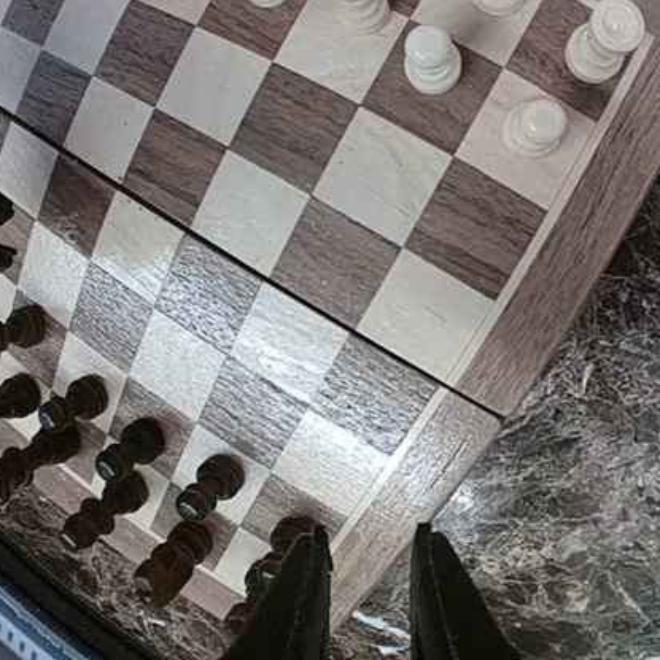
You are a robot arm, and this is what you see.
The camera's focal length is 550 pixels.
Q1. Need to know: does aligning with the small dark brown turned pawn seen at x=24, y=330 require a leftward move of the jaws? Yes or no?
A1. Yes

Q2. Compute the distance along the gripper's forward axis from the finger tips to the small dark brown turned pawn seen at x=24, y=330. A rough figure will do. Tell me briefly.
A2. The small dark brown turned pawn seen at x=24, y=330 is 0.09 metres ahead.

